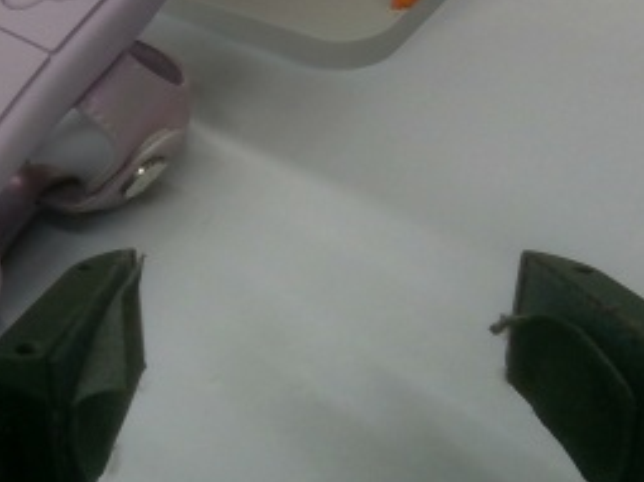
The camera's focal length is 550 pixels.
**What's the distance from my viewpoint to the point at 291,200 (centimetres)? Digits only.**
17.9

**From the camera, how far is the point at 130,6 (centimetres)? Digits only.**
14.2

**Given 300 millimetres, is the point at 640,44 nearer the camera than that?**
Yes.

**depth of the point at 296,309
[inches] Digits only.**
6.1

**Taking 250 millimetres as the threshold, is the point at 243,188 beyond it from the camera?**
No.

